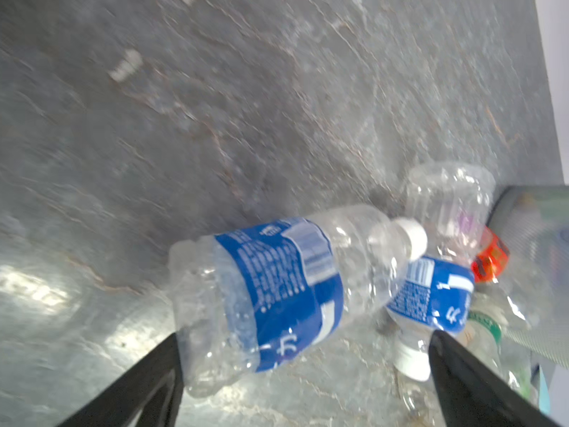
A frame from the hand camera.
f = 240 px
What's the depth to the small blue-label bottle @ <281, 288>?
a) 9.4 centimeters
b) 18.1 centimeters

a

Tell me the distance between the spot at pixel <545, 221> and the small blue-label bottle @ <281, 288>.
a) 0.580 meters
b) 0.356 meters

b

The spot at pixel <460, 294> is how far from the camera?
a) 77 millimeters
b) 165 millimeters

b

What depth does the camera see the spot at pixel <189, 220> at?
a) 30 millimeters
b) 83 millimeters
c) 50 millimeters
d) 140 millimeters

d

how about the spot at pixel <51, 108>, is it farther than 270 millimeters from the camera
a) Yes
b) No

b

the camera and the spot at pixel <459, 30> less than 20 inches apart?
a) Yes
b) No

a

